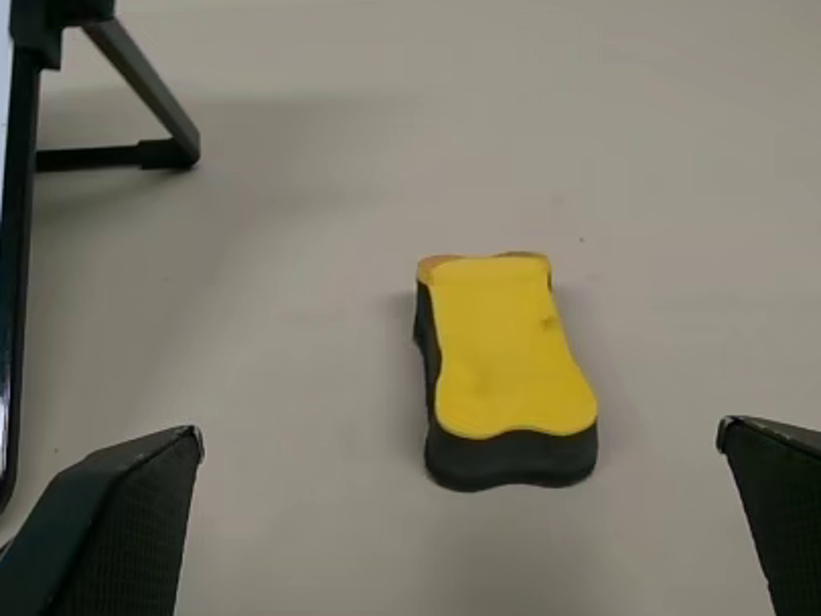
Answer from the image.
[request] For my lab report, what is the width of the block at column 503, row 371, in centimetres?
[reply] 3.5
